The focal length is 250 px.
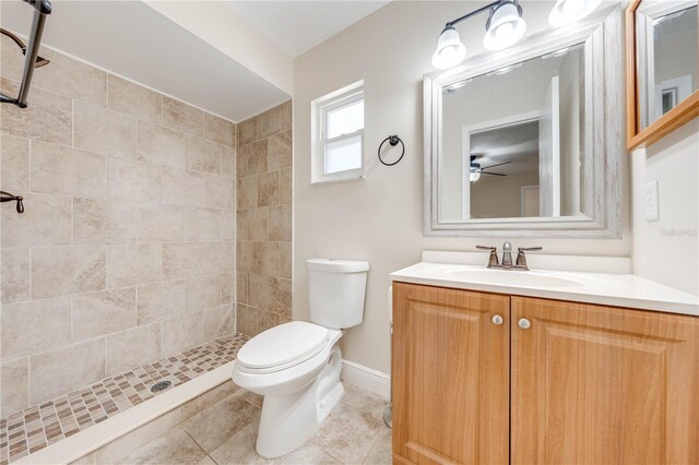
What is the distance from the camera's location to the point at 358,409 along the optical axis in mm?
1405

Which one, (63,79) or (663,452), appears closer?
(663,452)

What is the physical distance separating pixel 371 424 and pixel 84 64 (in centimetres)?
267

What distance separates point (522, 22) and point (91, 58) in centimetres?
234

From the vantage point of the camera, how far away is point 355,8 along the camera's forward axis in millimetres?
1561

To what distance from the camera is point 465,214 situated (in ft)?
4.24

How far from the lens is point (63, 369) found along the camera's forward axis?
146 centimetres

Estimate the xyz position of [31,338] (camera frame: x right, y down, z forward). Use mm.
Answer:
(-1718, 575, 1372)

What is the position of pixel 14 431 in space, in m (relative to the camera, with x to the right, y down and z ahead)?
(-1.56, 0.93, 1.19)

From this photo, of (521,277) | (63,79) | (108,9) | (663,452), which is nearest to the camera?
(663,452)

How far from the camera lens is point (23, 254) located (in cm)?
136

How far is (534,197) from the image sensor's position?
115 cm

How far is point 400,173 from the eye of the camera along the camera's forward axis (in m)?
1.47

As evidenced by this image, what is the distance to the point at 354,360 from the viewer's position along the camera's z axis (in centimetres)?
164

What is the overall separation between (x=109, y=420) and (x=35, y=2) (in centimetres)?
159

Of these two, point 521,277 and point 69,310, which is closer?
point 521,277

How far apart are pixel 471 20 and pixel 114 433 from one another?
2538mm

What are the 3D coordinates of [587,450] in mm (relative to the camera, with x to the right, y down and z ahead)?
(604, 554, 646)

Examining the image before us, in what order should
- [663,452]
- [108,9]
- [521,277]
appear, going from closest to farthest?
[663,452]
[521,277]
[108,9]

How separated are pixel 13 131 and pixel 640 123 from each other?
279 cm

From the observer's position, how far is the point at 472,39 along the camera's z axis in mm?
1271

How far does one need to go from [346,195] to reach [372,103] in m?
0.60

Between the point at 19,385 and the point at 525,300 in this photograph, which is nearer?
the point at 525,300
